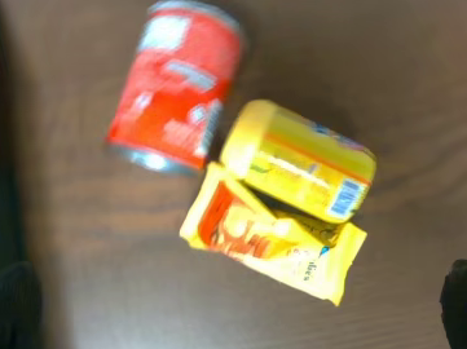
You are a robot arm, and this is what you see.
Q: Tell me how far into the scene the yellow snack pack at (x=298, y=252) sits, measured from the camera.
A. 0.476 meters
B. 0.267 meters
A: B.
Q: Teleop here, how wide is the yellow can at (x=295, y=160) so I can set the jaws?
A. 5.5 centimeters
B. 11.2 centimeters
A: A.
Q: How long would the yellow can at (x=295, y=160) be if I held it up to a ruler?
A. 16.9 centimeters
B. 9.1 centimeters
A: B.
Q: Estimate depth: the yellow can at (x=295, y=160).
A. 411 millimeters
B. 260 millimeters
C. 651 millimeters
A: B.
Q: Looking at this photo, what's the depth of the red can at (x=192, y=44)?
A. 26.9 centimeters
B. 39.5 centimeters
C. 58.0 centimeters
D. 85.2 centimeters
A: A.
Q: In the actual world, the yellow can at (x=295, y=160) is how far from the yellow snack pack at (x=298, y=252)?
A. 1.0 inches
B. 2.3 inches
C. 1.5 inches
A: B.
